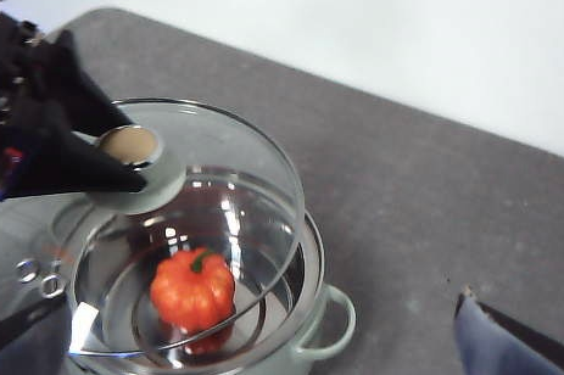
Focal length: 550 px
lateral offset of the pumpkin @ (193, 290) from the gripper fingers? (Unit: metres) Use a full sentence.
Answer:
Lining my fingers up with the pumpkin @ (193, 290) takes a sideways move of 0.066m left.
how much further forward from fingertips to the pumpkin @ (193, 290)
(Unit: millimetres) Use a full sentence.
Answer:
The forward offset of the pumpkin @ (193, 290) from the gripper's fingertips along the gripper's pointing direction is 326mm.
